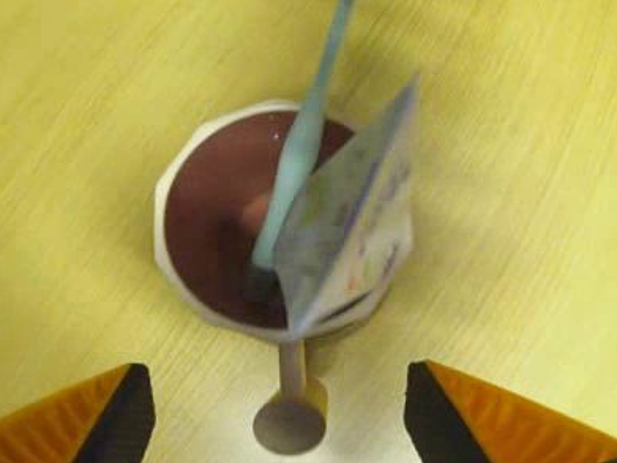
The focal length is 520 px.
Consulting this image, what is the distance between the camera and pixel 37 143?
10.46 inches

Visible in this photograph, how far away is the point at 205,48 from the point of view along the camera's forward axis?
0.876 ft

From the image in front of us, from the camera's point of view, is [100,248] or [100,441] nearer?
[100,441]

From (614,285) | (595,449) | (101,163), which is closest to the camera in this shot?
(595,449)

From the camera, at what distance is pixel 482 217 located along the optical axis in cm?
24.1

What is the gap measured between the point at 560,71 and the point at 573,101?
21 mm

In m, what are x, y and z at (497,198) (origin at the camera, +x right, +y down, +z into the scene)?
(0.095, -0.016, 0.242)

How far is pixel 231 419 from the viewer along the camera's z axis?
0.774ft

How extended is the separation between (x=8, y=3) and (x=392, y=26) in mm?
274

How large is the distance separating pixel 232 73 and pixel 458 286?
0.174 meters

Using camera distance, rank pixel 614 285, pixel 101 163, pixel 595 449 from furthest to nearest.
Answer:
pixel 101 163 > pixel 614 285 > pixel 595 449

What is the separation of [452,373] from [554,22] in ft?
0.784

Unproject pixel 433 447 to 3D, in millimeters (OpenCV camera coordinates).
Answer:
(35, 69, 126)

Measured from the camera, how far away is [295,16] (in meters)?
0.266

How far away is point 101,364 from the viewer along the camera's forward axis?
244 millimetres

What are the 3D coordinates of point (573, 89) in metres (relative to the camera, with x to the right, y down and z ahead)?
(0.151, -0.083, 0.247)

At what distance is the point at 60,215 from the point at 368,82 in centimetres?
18.8

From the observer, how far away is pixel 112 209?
0.256m

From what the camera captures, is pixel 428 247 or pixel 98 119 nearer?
pixel 428 247

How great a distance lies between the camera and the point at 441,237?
0.792 ft

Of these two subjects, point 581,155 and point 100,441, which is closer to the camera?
point 100,441

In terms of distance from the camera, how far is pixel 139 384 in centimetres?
14.1

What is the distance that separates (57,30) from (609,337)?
15.25 inches
